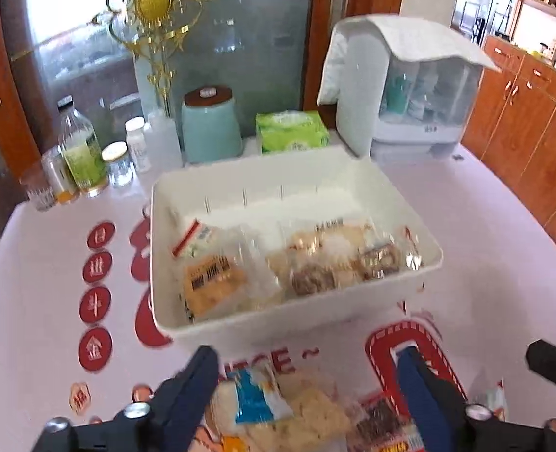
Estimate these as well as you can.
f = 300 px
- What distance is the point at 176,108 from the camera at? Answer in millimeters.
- That's 563 mm.
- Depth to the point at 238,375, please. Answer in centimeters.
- 25.7 cm or so.
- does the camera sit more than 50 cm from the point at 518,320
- nope
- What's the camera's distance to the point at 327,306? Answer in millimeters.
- 283 mm or so.
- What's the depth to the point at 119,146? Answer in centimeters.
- 50.7 cm.
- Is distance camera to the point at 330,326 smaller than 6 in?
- nope
